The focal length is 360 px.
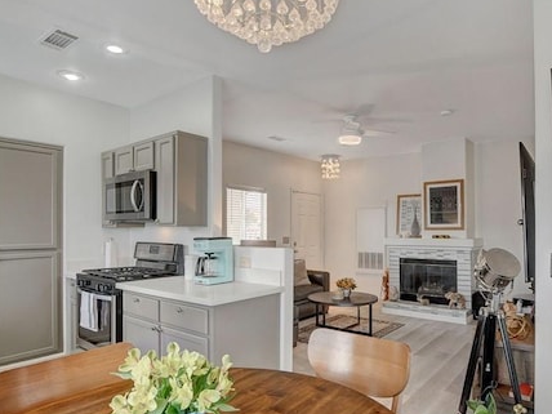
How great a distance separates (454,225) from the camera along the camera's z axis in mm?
5496

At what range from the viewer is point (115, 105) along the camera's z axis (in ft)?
14.0

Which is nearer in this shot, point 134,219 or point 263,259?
point 263,259

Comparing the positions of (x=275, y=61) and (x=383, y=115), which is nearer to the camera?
(x=275, y=61)

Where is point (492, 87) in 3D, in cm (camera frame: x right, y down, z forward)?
(214, -118, 349)

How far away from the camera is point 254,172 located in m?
6.38

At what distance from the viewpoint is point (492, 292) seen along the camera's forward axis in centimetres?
225

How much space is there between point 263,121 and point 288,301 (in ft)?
9.38

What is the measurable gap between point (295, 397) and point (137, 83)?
335cm

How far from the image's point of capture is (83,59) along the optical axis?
127 inches

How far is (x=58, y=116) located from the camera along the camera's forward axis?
390 centimetres

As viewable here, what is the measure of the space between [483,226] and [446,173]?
1.05m

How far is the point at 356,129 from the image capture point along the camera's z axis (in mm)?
4494

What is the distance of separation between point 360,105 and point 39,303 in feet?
12.8

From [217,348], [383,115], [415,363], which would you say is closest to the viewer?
[217,348]

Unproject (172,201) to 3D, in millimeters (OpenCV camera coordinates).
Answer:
(-881, -35, 3236)

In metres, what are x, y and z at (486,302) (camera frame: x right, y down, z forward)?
(1.45, 0.65, 2.33)

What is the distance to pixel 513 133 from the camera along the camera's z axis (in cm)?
506

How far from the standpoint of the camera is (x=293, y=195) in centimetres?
700

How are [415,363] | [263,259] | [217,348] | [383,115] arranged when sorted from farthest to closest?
[383,115]
[415,363]
[263,259]
[217,348]

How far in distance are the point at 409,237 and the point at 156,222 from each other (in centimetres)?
429

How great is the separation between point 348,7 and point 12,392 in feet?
8.25

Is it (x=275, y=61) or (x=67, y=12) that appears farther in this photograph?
(x=275, y=61)
